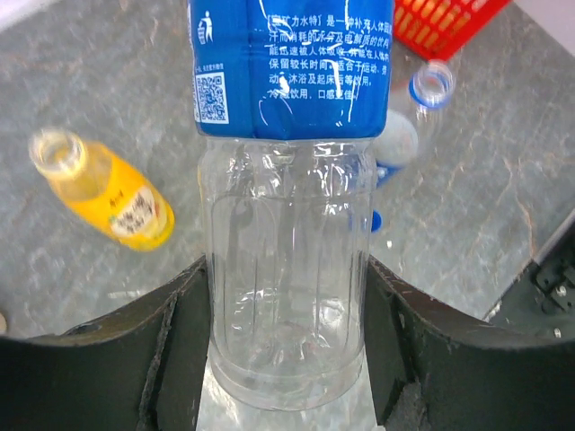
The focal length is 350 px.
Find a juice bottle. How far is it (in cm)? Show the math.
Position in the image: (107, 193)
Opposite edges: (79, 216), (122, 158)
Apparent size = √((122 - 79)² + (216 - 158)²) = 72 px
Real size ≈ 5.5 cm
Depth = focal length × real size / apparent size = 350 × 5.5 / 72 = 26.7 cm
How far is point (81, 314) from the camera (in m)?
0.390
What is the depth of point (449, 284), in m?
0.450
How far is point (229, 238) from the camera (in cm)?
11.1
